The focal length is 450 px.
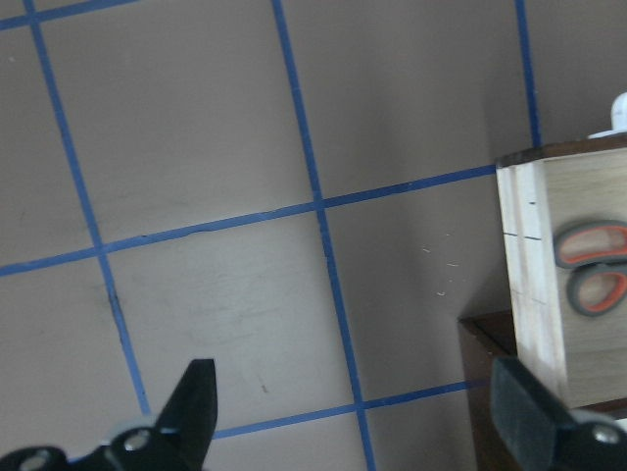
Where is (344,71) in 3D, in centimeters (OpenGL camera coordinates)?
(2.8, 17.0, -47.3)

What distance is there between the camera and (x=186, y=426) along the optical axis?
0.105 metres

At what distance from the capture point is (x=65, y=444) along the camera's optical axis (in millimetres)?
515

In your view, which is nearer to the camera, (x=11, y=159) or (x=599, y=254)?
(x=599, y=254)

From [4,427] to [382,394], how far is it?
431 millimetres

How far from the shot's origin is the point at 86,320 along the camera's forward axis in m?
0.497

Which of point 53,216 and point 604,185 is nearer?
point 604,185

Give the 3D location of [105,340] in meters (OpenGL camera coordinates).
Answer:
(-0.235, -0.117, -0.501)

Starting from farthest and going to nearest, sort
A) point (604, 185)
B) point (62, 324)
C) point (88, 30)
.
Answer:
point (62, 324), point (88, 30), point (604, 185)

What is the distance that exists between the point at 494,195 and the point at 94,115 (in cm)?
43.2

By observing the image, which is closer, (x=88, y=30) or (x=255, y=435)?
(x=88, y=30)

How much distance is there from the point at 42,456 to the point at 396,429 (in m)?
0.493

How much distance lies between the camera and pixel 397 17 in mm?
468

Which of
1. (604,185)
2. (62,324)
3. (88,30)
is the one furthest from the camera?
(62,324)

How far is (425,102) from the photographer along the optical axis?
0.478 metres

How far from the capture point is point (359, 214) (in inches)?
19.32

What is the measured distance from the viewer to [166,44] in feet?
1.529

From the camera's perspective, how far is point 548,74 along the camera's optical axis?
47.8 cm

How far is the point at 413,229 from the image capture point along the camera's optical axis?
49.4 cm

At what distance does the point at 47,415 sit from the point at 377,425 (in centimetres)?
37.5

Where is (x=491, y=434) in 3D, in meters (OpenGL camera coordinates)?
(0.176, -0.202, -0.458)

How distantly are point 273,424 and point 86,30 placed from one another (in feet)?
1.532

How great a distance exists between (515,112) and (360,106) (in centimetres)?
16.6
